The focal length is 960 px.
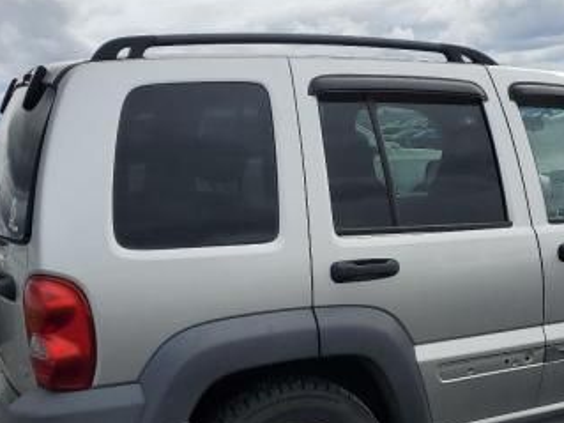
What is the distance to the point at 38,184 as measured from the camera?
10.7 ft

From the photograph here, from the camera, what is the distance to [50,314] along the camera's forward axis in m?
3.13

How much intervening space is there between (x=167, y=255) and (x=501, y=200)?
1439 mm

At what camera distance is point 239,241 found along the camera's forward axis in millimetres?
3370

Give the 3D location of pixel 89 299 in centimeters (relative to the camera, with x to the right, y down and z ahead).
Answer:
(-61, 29, 314)

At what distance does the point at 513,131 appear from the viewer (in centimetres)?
398

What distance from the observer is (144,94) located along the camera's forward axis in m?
3.41

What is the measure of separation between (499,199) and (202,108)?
1.27 m

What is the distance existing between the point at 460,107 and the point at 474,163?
24 cm

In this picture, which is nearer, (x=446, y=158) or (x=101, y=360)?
(x=101, y=360)

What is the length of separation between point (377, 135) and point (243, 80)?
22.3 inches

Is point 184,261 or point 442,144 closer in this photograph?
point 184,261

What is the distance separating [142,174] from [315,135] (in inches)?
26.3

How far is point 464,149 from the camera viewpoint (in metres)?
3.91

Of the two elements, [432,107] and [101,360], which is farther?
[432,107]

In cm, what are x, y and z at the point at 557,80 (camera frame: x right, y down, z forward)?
(122, -58, 420)

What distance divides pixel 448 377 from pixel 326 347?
0.59 metres

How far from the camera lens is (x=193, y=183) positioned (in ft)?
11.1

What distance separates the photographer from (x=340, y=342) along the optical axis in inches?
134

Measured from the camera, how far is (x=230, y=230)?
3378mm

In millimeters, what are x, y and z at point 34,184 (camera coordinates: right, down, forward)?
(-816, -83, 3309)
